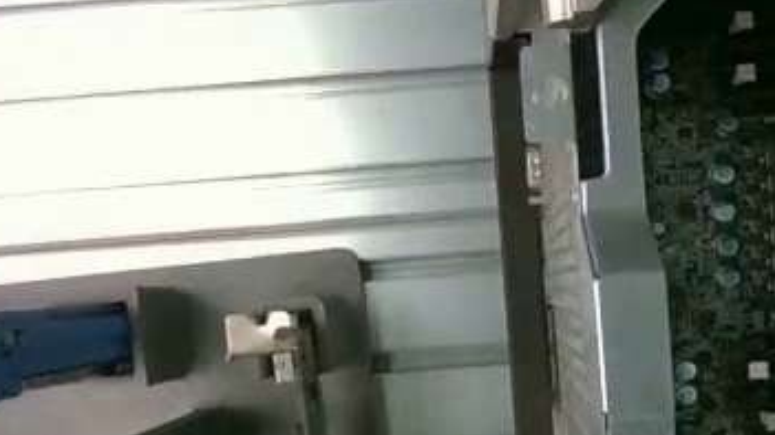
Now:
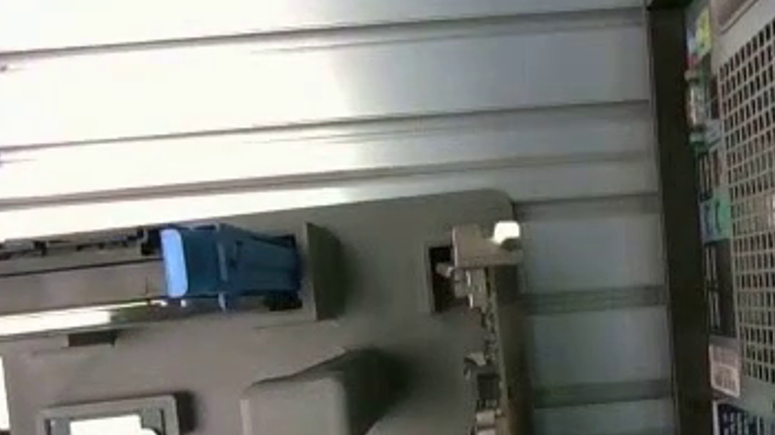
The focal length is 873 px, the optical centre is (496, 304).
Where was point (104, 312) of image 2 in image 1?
out of view
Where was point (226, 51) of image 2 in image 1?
[77, 111]
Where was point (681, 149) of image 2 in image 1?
[523, 210]
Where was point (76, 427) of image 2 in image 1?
out of view
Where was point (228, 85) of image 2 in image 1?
[79, 144]
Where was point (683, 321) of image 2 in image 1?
[526, 382]
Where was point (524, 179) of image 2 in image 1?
[373, 238]
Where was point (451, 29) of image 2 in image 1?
[301, 88]
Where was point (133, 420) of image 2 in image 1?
out of view
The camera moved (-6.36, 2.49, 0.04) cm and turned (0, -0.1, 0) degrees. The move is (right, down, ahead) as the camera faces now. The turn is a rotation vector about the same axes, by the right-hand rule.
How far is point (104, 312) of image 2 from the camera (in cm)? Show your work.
Same point in image 1: out of view, so can't triangulate
Depth ≈ 21.6 cm
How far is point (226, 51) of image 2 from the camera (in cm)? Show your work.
Same point in image 1: (77, 111)
Lens distortion: small
With the camera's turn undone = (77, 111) rotated by (0, 0.1, 0) degrees = (79, 111)
Parallax in x = 79 - 226 = -147 px
Pixels from centre = 79 - 496 = -417 px
Depth = (focal length · move right - pixels from centre · move ahead) / parallax = (873 · (-6.36) - (-417) · 0.04) / (-147) = (-5552.28 - (-16.68)) / (-147) = -5535.6 / (-147) = 37.7 cm
